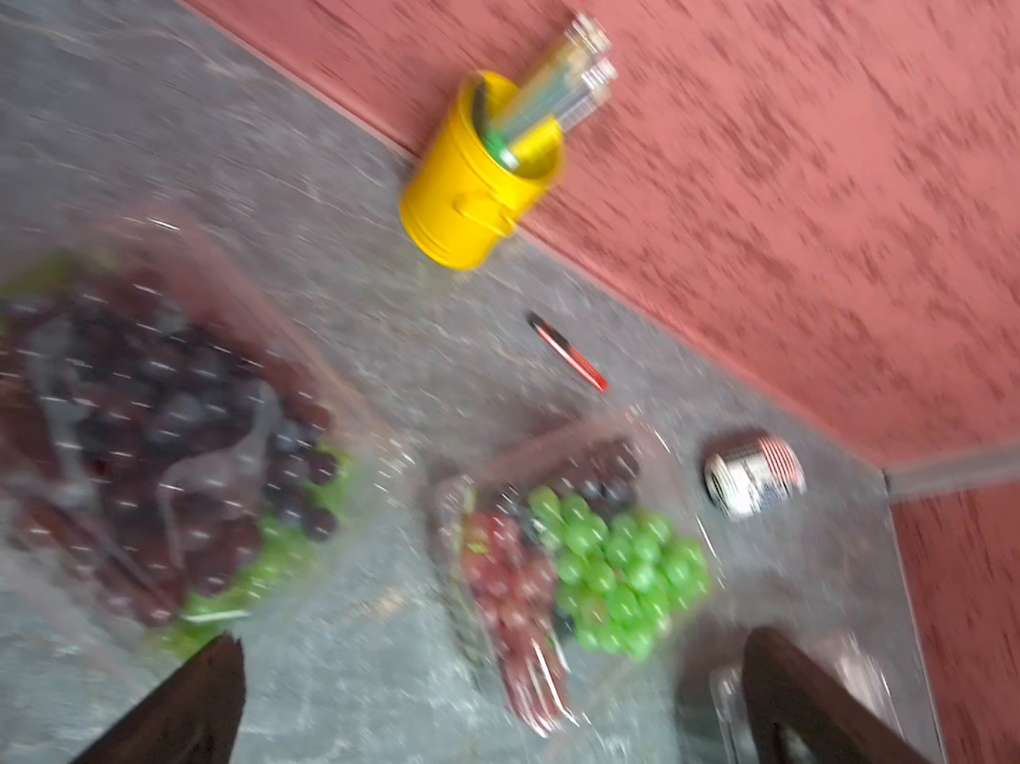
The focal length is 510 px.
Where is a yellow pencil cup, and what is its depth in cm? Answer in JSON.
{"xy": [462, 205], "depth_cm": 39.3}
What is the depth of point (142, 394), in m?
0.227
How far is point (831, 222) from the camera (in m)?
0.477
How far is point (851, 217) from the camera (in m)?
0.469
